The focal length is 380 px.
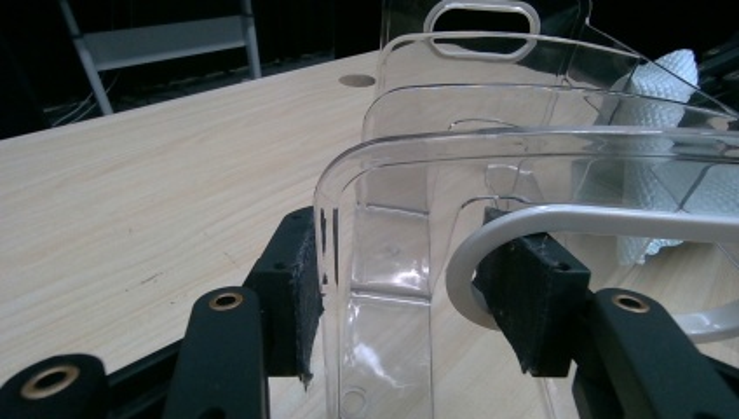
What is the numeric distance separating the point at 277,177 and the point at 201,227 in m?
0.08

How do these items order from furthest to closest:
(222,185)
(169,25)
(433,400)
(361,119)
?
(169,25)
(361,119)
(222,185)
(433,400)

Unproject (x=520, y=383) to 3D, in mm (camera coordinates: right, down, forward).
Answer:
(74, 86, 186)

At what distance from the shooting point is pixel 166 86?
6.793 ft

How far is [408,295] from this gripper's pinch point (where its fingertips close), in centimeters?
11.7

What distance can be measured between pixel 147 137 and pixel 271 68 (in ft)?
7.18

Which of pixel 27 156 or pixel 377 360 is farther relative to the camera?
pixel 27 156

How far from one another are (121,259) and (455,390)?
21.6cm

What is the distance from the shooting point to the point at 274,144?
36.3cm

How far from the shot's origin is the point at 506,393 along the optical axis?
0.596 feet

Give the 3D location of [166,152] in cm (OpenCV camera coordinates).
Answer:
(-18.6, -5.2, 34.4)

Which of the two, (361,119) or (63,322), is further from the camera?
(361,119)

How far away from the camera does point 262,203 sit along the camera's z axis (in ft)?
0.95

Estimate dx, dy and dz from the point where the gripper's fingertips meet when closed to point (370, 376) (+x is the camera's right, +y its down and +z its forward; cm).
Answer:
(-0.9, 7.4, 7.1)

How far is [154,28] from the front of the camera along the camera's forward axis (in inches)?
67.61

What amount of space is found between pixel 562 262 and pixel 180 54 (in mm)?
2128

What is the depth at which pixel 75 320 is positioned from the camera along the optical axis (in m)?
0.20

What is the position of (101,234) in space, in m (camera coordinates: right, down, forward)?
(-0.183, 0.017, 0.256)

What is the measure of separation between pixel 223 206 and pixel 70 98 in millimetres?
2053

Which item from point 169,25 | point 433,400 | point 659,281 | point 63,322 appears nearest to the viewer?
point 433,400

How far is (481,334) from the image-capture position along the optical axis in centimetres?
20.7

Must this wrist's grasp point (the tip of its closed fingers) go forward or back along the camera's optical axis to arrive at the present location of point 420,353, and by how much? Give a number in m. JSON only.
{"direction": "forward", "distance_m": 0.081}

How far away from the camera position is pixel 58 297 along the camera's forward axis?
0.706 ft

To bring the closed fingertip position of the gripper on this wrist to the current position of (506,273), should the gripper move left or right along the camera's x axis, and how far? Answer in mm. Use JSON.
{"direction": "right", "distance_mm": 22}

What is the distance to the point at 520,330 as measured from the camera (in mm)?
82

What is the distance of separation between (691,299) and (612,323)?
9.26 inches

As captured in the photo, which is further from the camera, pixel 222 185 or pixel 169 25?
pixel 169 25
